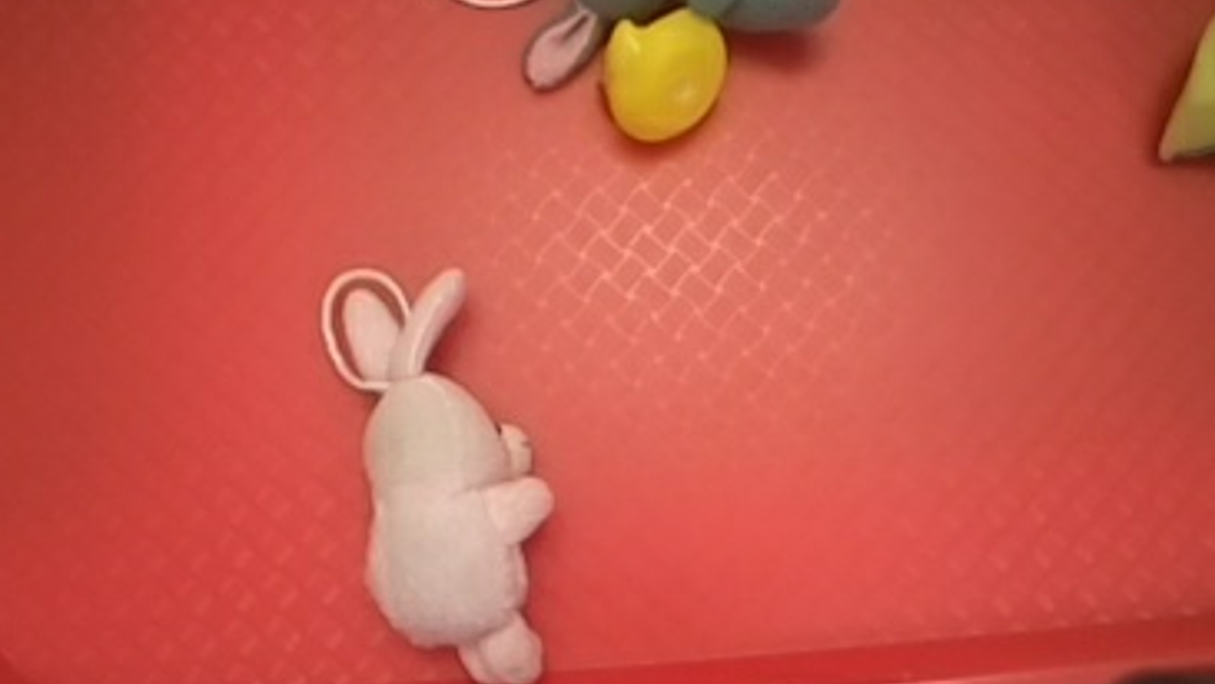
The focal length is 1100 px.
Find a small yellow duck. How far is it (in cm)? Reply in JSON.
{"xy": [658, 74], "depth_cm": 28.1}
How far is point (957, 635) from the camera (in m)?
0.288
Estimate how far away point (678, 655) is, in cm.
28.6
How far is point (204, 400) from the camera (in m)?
0.289
